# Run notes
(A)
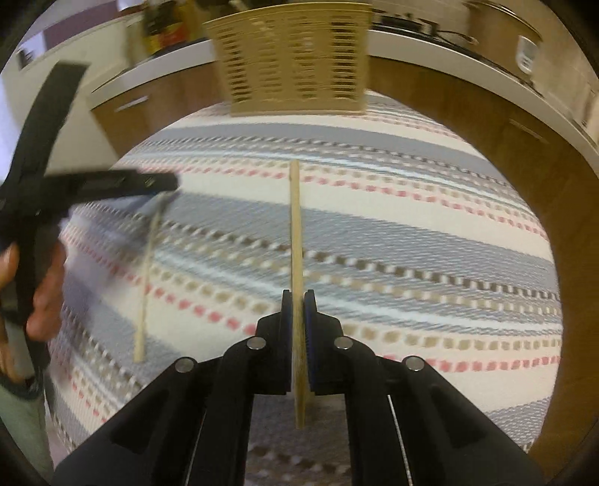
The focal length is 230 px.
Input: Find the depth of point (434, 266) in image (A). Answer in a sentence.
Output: In camera coordinates, point (434, 266) in image (A) has a depth of 13.5 cm.
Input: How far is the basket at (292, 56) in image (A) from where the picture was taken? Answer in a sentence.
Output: The distance between the lens and the basket at (292, 56) in image (A) is 19.1 cm.
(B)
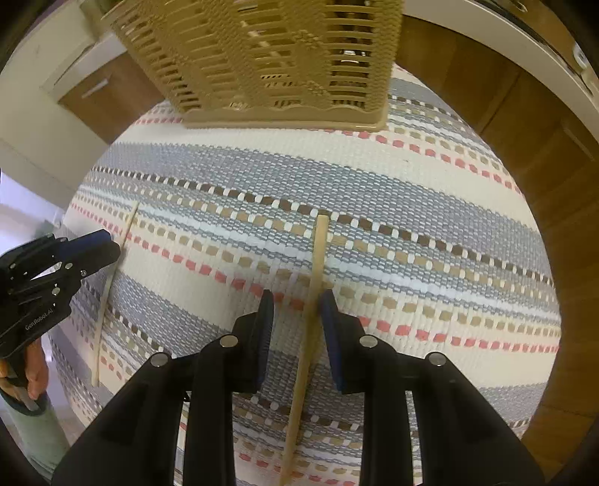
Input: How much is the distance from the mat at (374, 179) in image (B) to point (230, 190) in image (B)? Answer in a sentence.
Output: In the real scene, the mat at (374, 179) in image (B) and point (230, 190) in image (B) are separated by 10.0 cm, point to point.
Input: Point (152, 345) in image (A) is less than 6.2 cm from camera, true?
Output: Nope
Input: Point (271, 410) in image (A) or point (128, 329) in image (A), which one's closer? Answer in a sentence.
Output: Between point (128, 329) in image (A) and point (271, 410) in image (A), the one more in the foreground is point (271, 410) in image (A).
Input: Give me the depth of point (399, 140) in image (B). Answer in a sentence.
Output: The estimated depth of point (399, 140) in image (B) from the camera is 14.8 cm.
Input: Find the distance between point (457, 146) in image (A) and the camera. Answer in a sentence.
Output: The distance from the camera to point (457, 146) in image (A) is 20.5 cm.
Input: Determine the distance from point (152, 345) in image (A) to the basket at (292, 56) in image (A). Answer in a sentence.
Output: A straight line from point (152, 345) in image (A) to the basket at (292, 56) in image (A) would be 29.7 cm long.
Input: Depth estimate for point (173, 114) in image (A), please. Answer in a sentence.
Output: The image puts point (173, 114) in image (A) at a depth of 45.5 cm.
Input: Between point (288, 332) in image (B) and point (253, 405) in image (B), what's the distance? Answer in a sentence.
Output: From point (288, 332) in image (B) to point (253, 405) in image (B) it is 5.7 cm.
